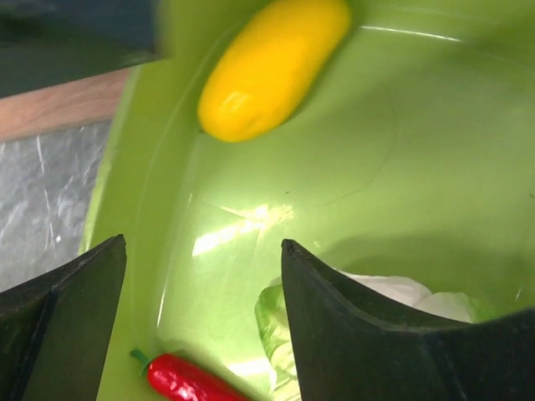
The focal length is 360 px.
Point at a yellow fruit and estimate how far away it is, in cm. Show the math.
Pixel: (267, 70)
Edges: (233, 39), (308, 88)
Size in pixels = sqrt((308 - 233)**2 + (88 - 39)**2) = 90 px
Actual size ~ 6.0 cm
Depth = focal length * actual size / size in pixels = 360 * 6.0 / 90 = 24.0 cm
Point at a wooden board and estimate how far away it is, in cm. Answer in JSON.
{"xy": [74, 104], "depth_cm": 38.2}
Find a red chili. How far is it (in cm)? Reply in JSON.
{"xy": [178, 379], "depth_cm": 27.3}
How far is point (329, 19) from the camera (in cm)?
22.5
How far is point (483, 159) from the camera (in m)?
0.219
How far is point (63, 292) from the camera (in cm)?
8.8
